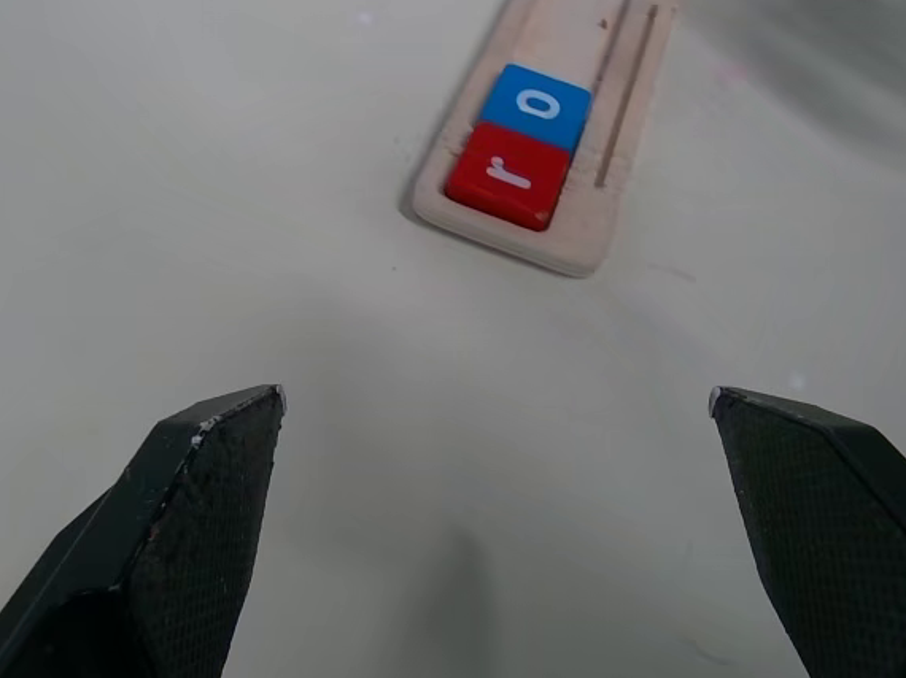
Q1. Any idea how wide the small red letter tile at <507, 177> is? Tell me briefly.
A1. The width across the small red letter tile at <507, 177> works out to 1.2 in.

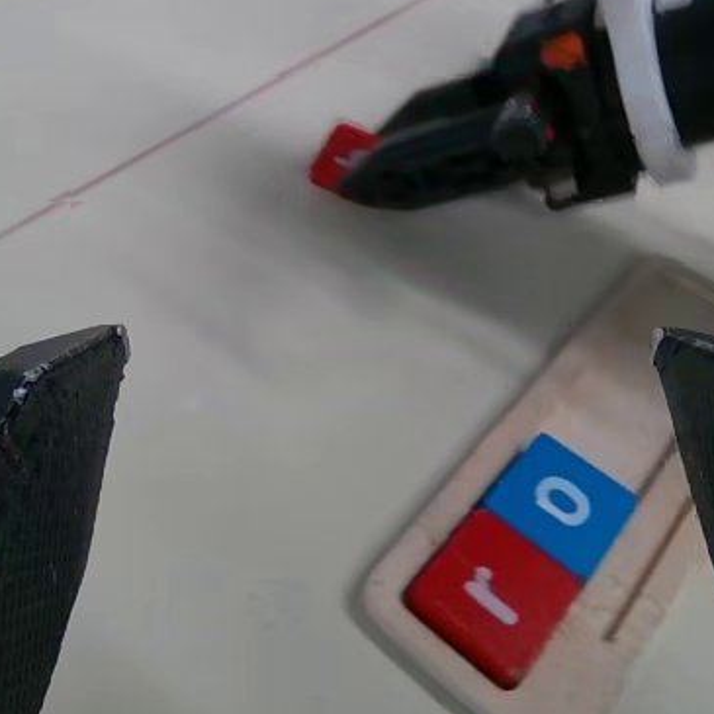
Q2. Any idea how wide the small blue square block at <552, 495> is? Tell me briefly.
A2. The width across the small blue square block at <552, 495> works out to 1.2 in.

